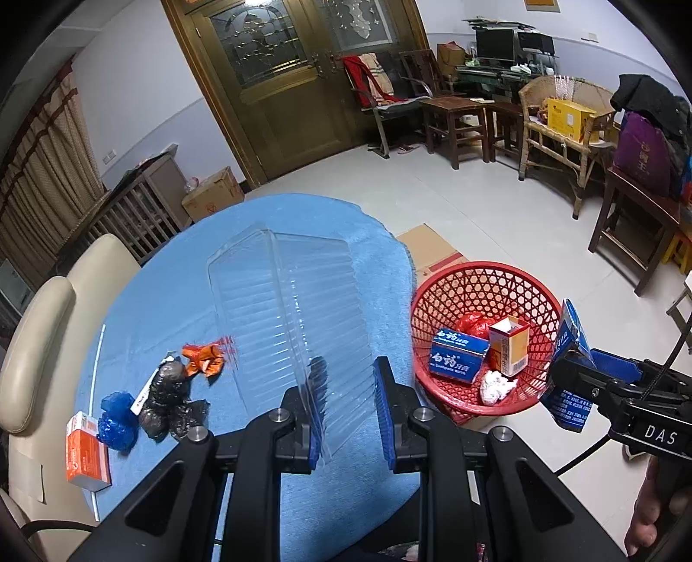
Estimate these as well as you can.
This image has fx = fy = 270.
How far is the orange-and-white carton at (510, 346) from where the picture was taken?
About 33.4 centimetres from the camera.
Work out how far the blue box at (459, 355) is from the camera's viewpoint.
The depth is 38.2 centimetres.
Camera-wise, the blue tablecloth at (173, 281) or the red basket at (476, 270), which is closer?
The red basket.
